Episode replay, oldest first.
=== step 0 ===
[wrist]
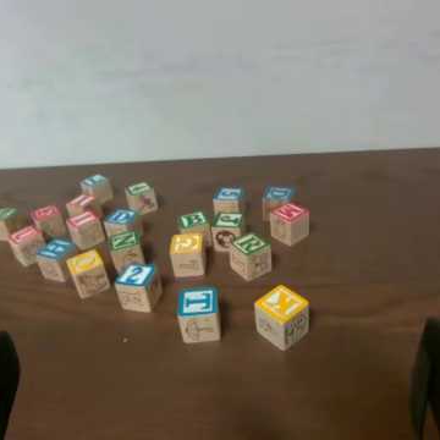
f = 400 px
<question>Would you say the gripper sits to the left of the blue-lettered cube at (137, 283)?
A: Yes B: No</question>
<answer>B</answer>
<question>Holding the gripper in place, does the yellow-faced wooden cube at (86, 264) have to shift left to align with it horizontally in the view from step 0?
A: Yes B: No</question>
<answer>B</answer>
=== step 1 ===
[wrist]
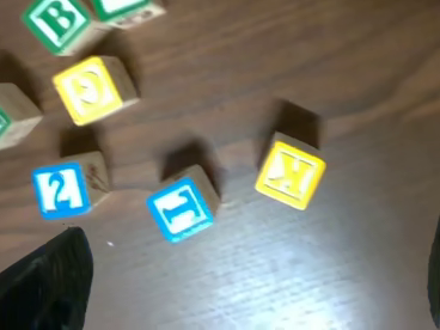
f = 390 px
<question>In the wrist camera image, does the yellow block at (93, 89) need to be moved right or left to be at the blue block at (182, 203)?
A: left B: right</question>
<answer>B</answer>
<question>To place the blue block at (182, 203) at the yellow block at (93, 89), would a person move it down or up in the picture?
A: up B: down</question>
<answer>A</answer>
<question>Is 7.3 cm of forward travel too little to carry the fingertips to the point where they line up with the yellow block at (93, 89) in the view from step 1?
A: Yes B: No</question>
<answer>A</answer>
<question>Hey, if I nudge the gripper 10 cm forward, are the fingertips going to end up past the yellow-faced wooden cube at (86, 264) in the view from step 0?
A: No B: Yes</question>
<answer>A</answer>
